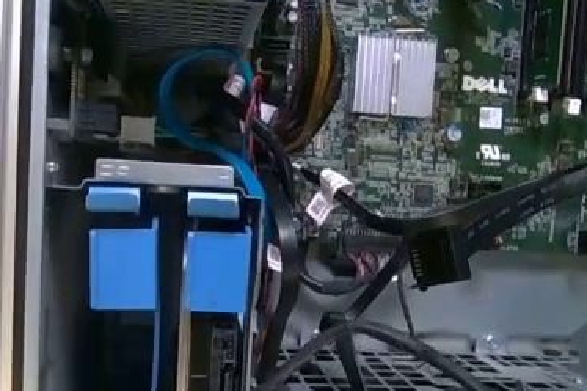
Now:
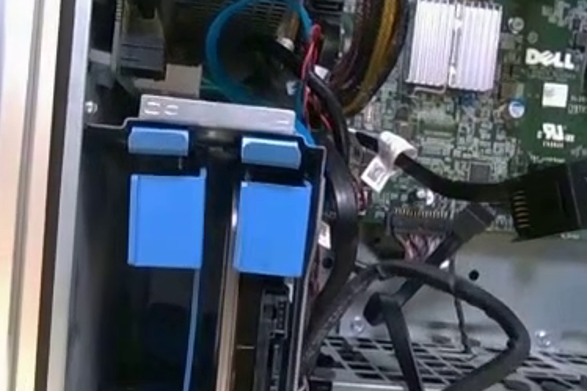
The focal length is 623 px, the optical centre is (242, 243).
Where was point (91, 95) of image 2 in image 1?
[53, 155]
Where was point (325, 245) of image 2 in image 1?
[278, 270]
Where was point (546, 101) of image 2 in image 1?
[483, 123]
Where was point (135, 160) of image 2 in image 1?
[93, 217]
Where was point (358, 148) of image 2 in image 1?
[304, 182]
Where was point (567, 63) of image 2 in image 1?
[500, 88]
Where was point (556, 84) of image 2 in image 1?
[491, 107]
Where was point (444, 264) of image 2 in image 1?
[394, 278]
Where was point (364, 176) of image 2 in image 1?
[308, 209]
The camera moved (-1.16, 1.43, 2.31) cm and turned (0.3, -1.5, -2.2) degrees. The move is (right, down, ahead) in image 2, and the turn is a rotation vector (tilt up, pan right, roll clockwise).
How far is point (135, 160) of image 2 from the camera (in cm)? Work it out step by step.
Same point in image 1: (93, 217)
Lens distortion: small
With the camera's turn undone = (93, 217) rotated by (-0.3, 1.5, 2.2) degrees = (111, 215)
Shift in y = 215 - 160 = 55 px
Pixels from centre = 215 - 243 = -28 px
Depth = (focal length · move down - pixels from centre · move ahead) / shift = (623 · 1.43 - (-28) · 2.31) / 55 = (890.89 - (-64.68)) / 55 = 955.57 / 55 = 17.4 cm
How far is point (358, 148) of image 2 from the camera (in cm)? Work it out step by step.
Same point in image 1: (304, 182)
Lens distortion: small
With the camera's turn undone = (304, 182) rotated by (-0.3, 1.5, 2.2) degrees = (323, 188)
Shift in y = 188 - 148 = 40 px
Pixels from centre = 188 - 243 = -55 px
Depth = (focal length · move down - pixels from centre · move ahead) / shift = (623 · 1.43 - (-55) · 2.31) / 40 = (890.89 - (-127.05)) / 40 = 1017.94 / 40 = 25.4 cm
